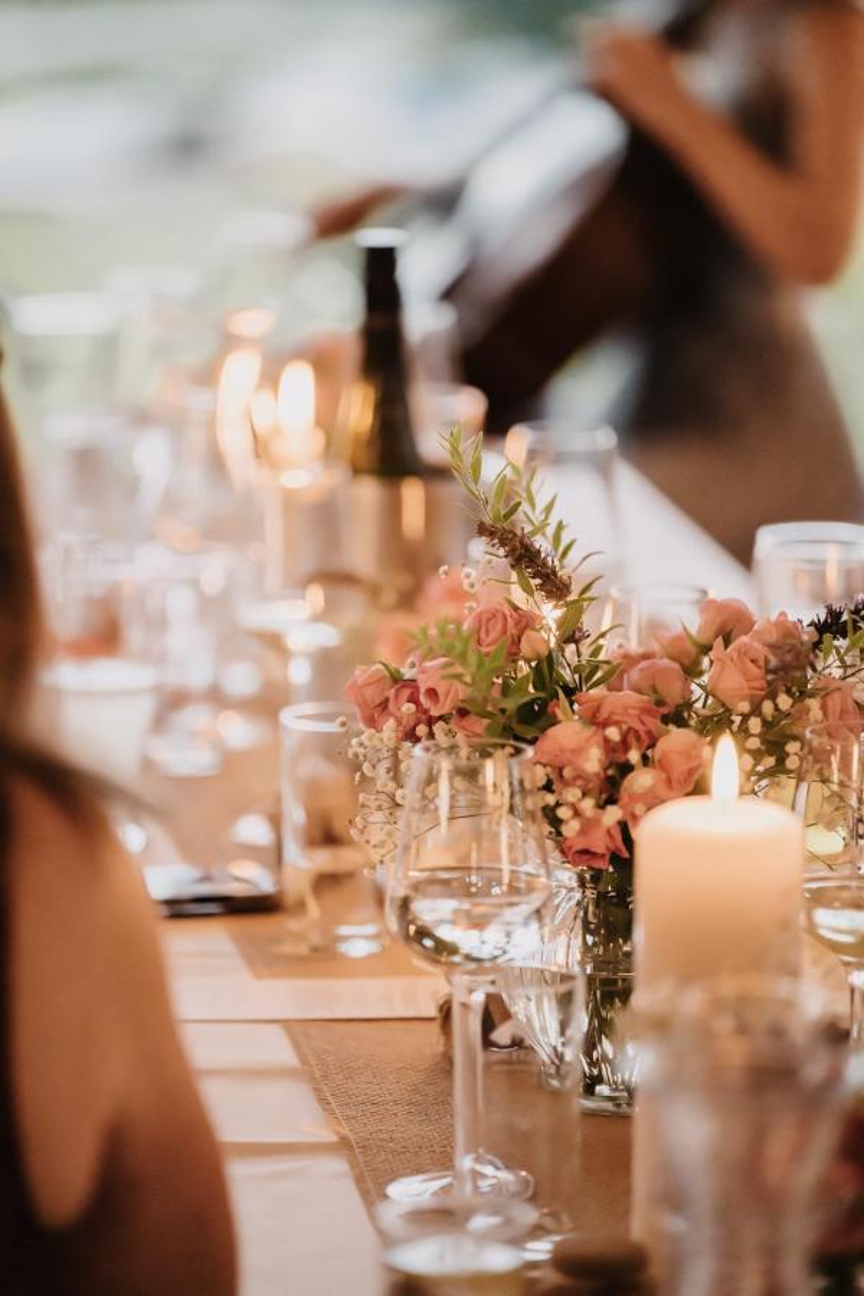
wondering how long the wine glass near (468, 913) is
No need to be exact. 18 centimetres
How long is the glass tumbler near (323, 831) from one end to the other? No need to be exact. 14 centimetres
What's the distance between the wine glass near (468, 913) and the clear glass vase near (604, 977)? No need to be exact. 15 centimetres
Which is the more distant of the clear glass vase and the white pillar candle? the clear glass vase
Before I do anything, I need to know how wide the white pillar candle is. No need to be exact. 7 centimetres
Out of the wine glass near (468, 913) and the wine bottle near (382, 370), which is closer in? the wine glass
